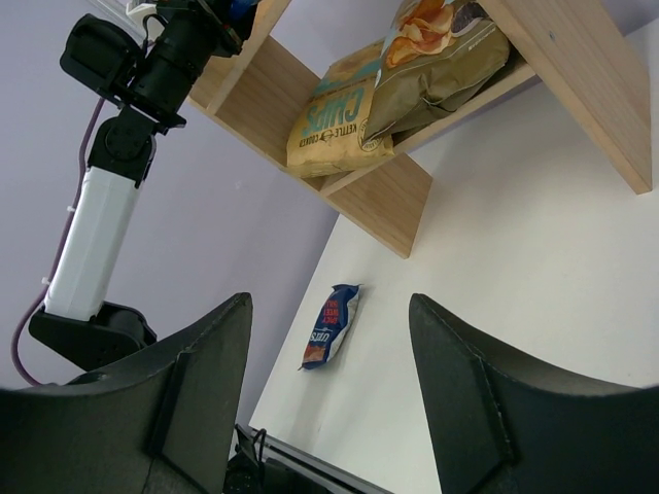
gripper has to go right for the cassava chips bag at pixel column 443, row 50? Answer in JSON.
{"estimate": true}

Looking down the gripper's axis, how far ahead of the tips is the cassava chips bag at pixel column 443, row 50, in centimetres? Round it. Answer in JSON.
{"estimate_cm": 34}

